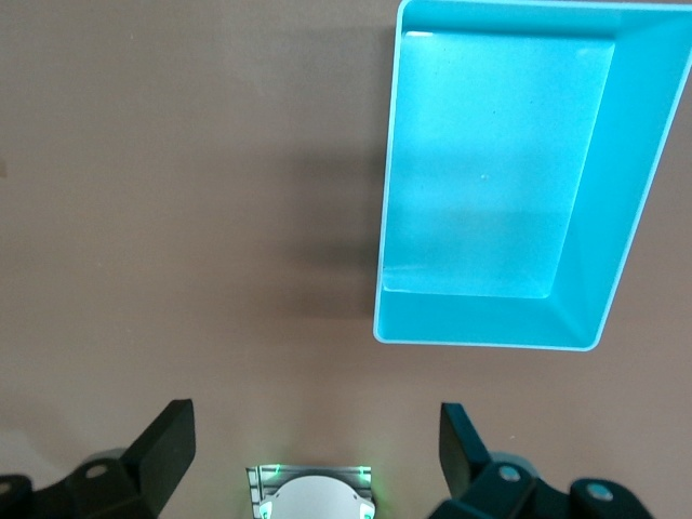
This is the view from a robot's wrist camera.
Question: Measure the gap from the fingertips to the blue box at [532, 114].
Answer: About 41.5 centimeters.

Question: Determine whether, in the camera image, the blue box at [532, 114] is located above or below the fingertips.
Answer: Above.

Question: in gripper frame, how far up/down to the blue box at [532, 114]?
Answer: 18.4 centimeters up.

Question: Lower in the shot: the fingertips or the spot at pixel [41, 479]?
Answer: The spot at pixel [41, 479].

